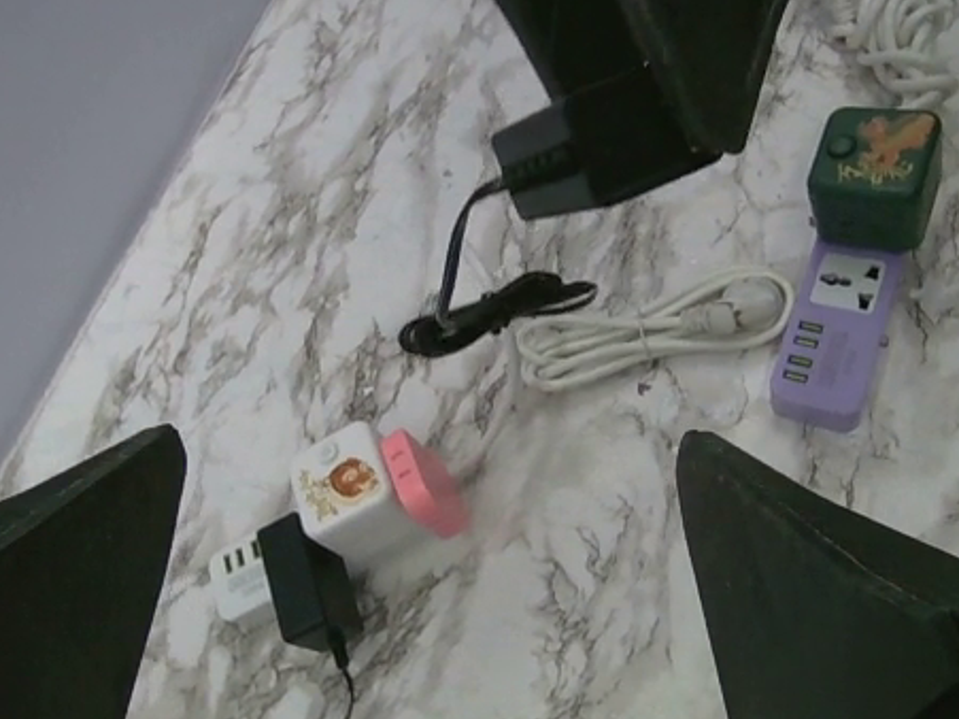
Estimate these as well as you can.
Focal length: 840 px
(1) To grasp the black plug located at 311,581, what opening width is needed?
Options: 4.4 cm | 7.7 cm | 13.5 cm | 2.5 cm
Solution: 4.4 cm
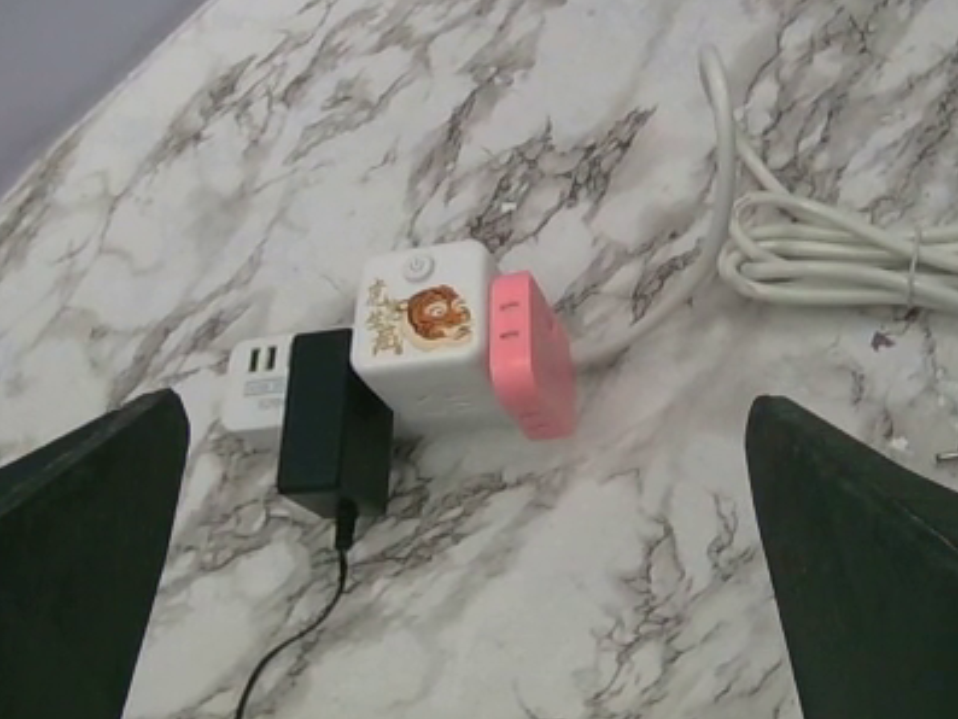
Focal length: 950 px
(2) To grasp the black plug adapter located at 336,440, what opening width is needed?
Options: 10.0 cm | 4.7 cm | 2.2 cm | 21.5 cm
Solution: 4.7 cm
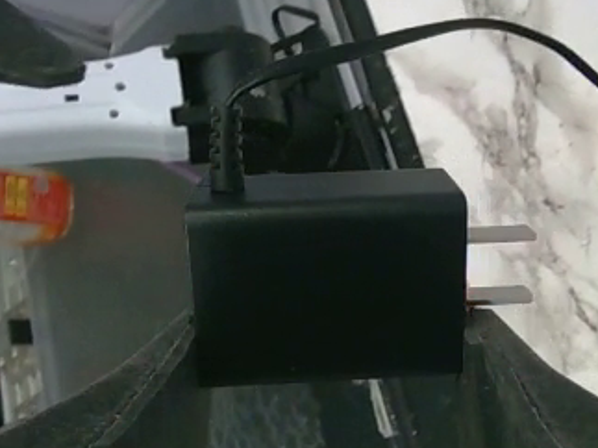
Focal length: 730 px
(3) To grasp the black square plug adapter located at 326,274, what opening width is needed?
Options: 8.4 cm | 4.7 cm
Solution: 4.7 cm
